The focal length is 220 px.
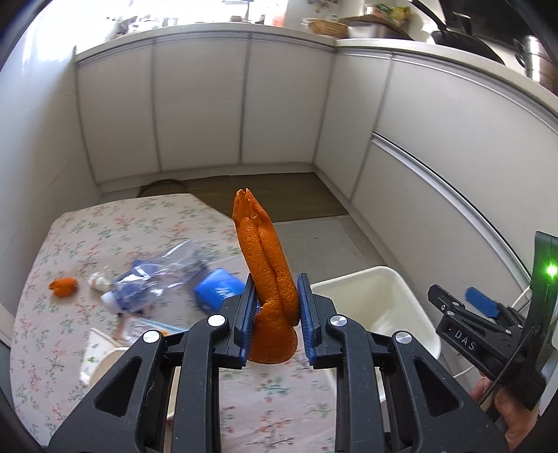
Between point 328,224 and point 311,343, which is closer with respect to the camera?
point 311,343

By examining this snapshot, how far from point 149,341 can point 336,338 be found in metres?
0.072

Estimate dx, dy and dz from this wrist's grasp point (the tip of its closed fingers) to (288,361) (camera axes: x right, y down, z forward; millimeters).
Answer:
(13, 142, 114)

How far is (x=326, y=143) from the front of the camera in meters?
0.975

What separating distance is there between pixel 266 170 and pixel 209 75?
57.3cm

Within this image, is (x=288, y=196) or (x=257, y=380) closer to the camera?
(x=257, y=380)

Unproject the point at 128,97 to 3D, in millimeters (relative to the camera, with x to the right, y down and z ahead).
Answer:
(-629, -550, 608)

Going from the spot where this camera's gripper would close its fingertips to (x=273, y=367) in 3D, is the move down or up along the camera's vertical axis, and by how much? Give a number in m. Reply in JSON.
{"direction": "down", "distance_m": 0.147}

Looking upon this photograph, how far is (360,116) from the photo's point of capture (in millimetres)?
705

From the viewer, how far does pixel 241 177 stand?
1.069 meters

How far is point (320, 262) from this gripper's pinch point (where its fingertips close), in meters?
0.617

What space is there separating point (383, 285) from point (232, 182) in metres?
0.848

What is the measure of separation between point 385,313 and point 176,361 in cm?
44.5

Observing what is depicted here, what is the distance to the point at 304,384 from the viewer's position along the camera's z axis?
22.0 cm

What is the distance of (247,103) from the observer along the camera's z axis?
2.690ft

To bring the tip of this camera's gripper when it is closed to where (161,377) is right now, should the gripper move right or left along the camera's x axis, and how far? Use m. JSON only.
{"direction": "left", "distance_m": 0.041}

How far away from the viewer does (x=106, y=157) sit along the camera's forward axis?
2.430 feet

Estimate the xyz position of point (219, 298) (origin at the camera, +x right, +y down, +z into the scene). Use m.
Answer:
(-0.078, 0.092, 0.265)

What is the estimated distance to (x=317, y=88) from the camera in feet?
2.778

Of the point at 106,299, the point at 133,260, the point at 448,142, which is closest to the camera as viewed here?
the point at 106,299

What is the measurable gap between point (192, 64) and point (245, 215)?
2.921 feet

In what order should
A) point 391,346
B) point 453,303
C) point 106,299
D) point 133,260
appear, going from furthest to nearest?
1. point 133,260
2. point 106,299
3. point 453,303
4. point 391,346

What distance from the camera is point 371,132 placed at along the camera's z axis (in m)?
0.668

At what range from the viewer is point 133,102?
632 mm

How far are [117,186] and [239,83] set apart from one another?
0.792 m

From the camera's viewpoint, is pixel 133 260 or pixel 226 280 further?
pixel 133 260

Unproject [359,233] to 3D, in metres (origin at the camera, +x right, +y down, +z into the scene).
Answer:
(0.341, 0.025, 0.863)
